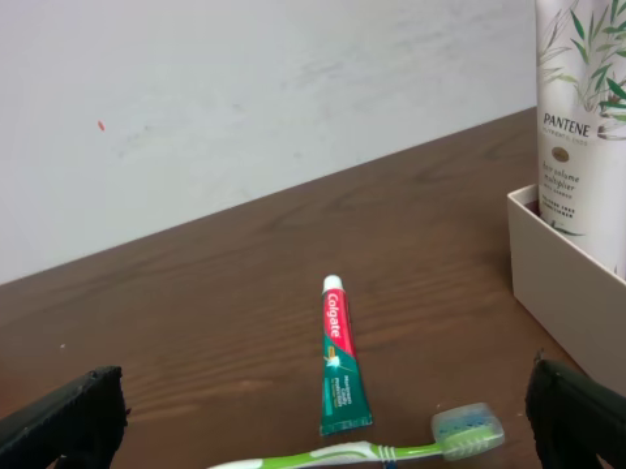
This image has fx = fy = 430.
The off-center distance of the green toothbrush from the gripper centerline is 9 centimeters to the right.
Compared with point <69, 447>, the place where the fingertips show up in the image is higher.
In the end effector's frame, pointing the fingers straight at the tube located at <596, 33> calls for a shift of 13 centimeters to the right and 7 centimeters up.
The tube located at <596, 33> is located 21 centimeters from the end effector's fingertips.
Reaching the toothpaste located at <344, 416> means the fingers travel 2 centimeters to the right, 15 centimeters down and 12 centimeters forward.
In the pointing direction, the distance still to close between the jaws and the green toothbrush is 10 centimeters.
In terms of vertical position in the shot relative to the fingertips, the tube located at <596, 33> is further up.
